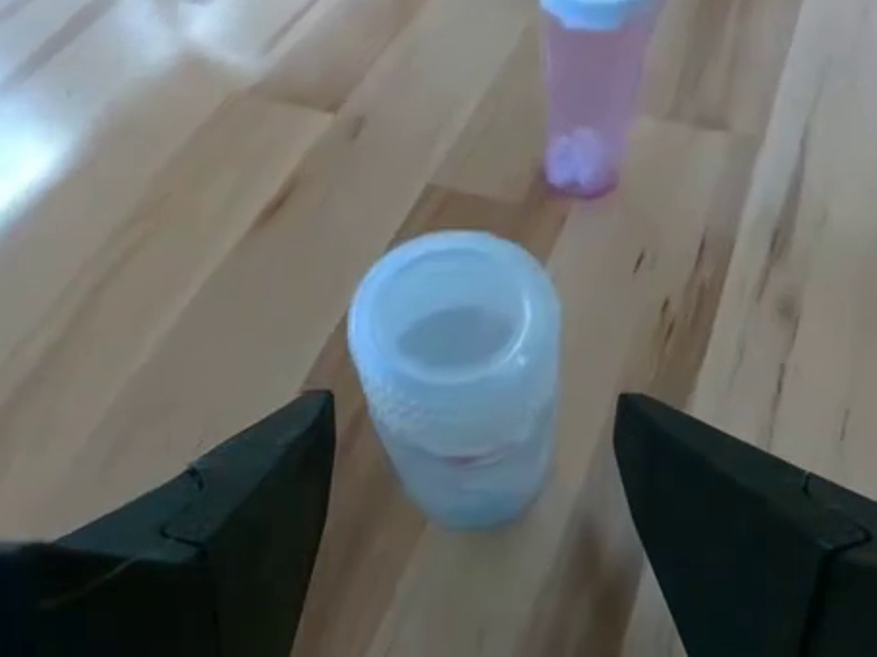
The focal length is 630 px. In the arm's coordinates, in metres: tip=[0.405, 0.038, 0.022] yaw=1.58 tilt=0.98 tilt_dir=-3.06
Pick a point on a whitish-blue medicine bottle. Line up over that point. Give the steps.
Whitish-blue medicine bottle: at (456, 379)
Going straight down, the gripper lands at: (489, 423)
Offset right in the picture ≈ -0.003 m
Offset up in the picture ≈ -0.006 m (measured parallel to the ground, though from here the point appears above the landing spot)
Picture right, in the arm's axes = (cos(yaw), sin(yaw)) = (cos(1.58), sin(1.58)) = (-0.009, 1.000)
Picture up, in the arm's axes = (-sin(yaw), cos(yaw)) = (-1.000, -0.009)
Move = offset right × picture right + offset up × picture up = -0.003 × (-0.009, 1.000) + (-0.006) × (-1.000, -0.009) = (0.006, -0.003) m
Target = tip + move = (0.405, 0.038) + (0.006, -0.003) = (0.411, 0.035) m
Distance to move = √(0.006² + (-0.003)²) = 0.007 m
Lined up before moving (within 0.02 m)? 0.007 < 0.02, so yes
